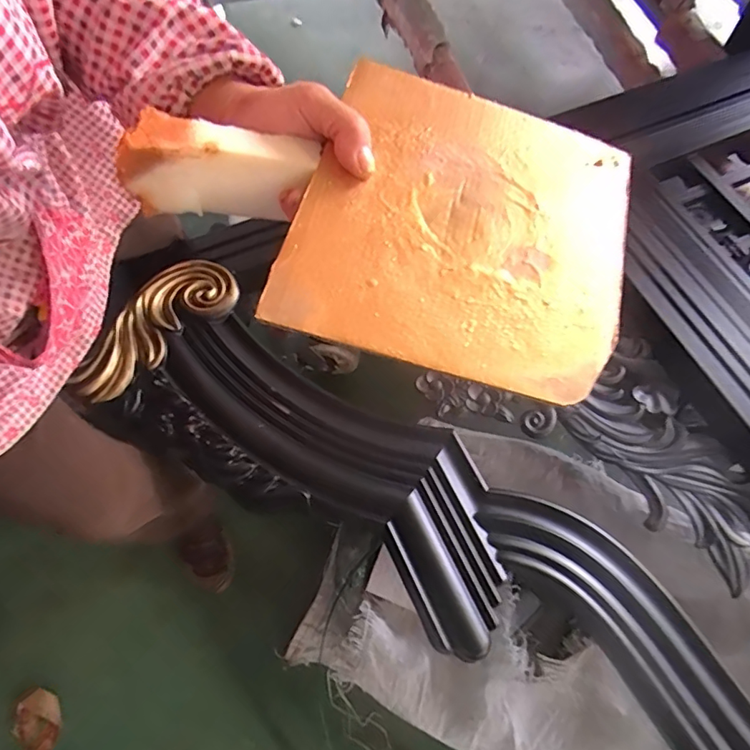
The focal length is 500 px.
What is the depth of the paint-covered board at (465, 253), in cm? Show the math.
Endpoints: (291, 221), (619, 331)
True size ≈ 19.3 cm
Size in pixels = √((619 − 291)² + (331 − 221)²) = 346 px
Depth = focal length × true size / size in pixels = 500 × 19.3 / 346 = 27.9 cm
